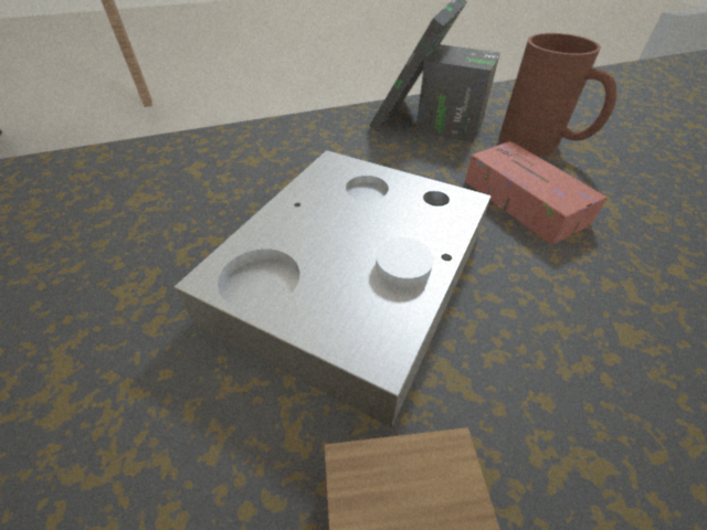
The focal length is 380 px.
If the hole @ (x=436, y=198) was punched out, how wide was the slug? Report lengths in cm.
2.3

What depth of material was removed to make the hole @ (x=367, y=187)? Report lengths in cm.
0.8

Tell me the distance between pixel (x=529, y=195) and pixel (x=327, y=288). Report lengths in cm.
20.8

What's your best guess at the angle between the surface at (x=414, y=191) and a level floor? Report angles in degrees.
0

